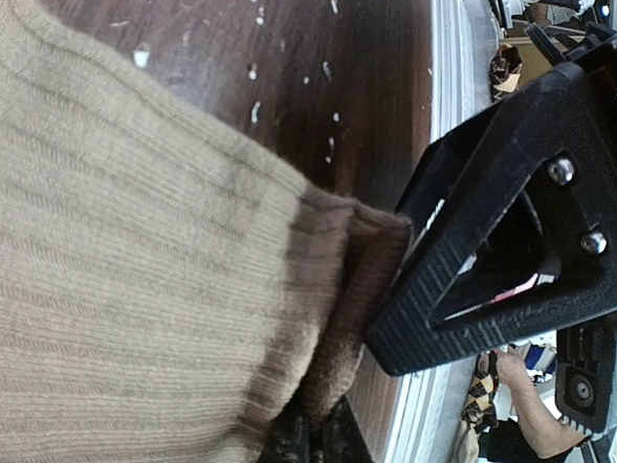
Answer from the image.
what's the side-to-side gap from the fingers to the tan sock left by 2.5 cm
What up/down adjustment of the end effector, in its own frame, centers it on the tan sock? up by 5.6 cm
